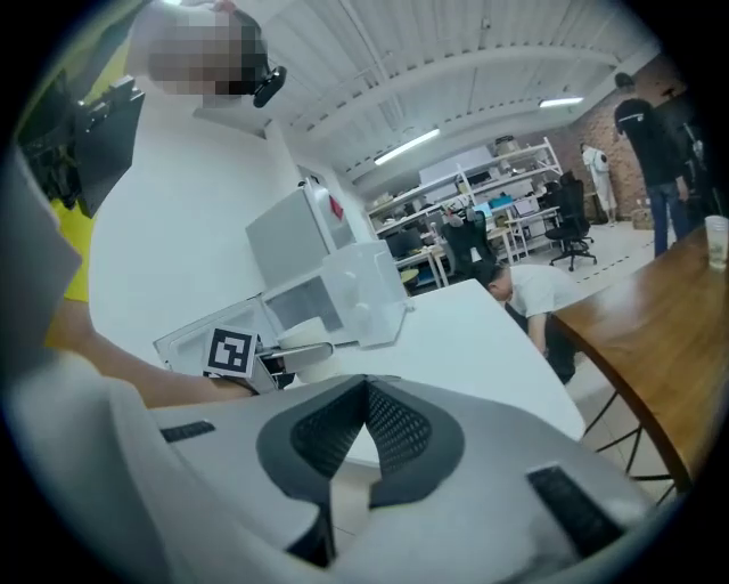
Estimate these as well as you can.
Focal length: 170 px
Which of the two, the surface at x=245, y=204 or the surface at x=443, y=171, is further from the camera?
the surface at x=443, y=171
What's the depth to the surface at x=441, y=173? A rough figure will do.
359 centimetres
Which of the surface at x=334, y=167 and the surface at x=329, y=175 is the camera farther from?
the surface at x=334, y=167
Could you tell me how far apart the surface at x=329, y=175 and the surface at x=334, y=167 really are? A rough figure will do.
131 centimetres
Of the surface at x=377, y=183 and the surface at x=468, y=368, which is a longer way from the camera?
the surface at x=377, y=183
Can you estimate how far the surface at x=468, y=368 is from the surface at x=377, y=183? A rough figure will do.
424 centimetres
